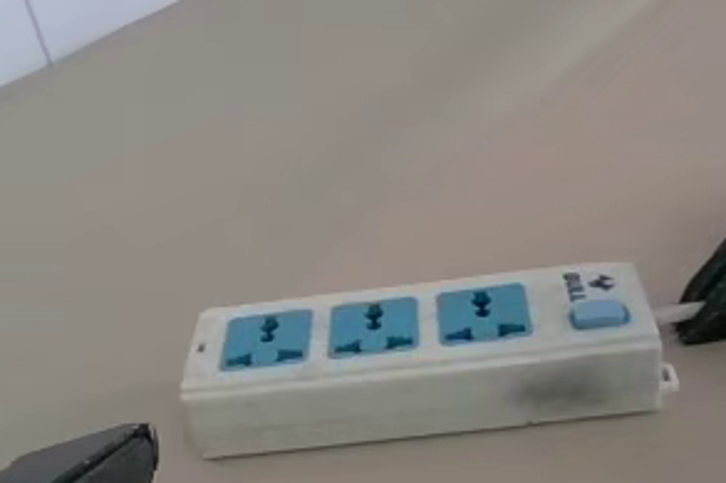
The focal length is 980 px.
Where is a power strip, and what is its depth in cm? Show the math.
Position in the image: (526, 345)
Opposite edges: (182, 384), (658, 333)
Size in pixels = √((658 - 182)² + (384 - 333)²) = 479 px
True size ≈ 17.2 cm
Distance from the camera = focal length × true size / size in pixels = 980 × 17.2 / 479 = 35.2 cm
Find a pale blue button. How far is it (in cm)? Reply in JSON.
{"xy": [593, 313], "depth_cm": 35.1}
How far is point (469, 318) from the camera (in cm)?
36.2
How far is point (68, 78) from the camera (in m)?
0.764
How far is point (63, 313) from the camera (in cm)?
48.2
